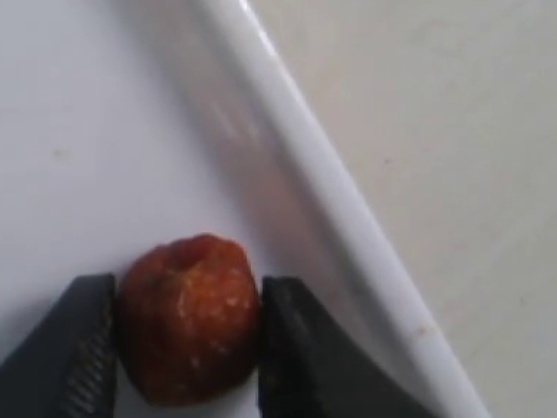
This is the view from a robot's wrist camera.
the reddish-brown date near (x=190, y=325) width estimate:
0.02 meters.
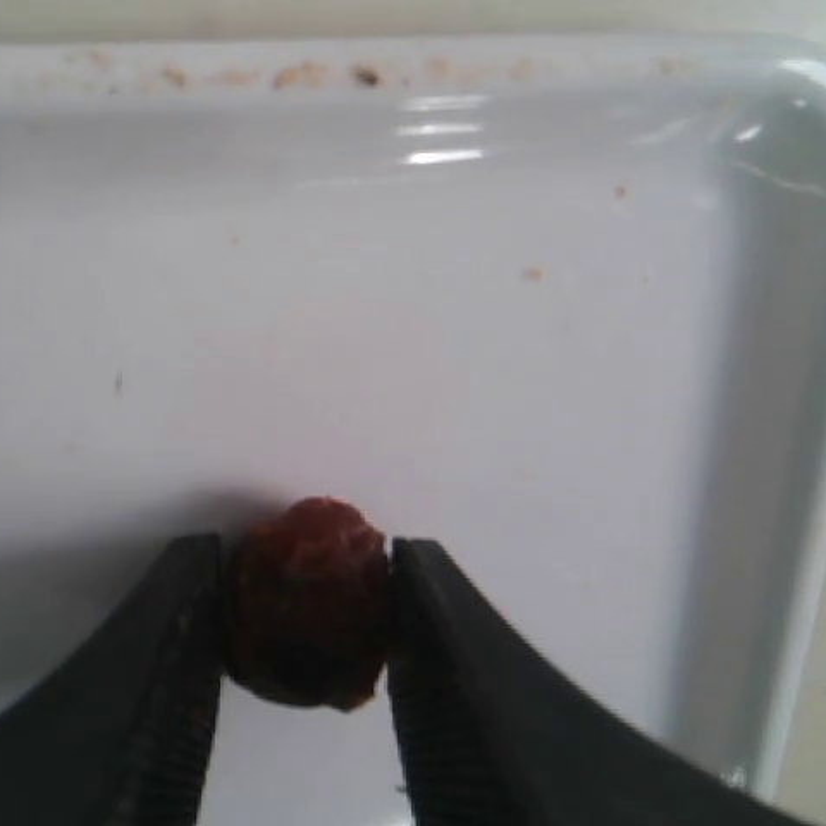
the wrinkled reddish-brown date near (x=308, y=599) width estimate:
0.02 meters.
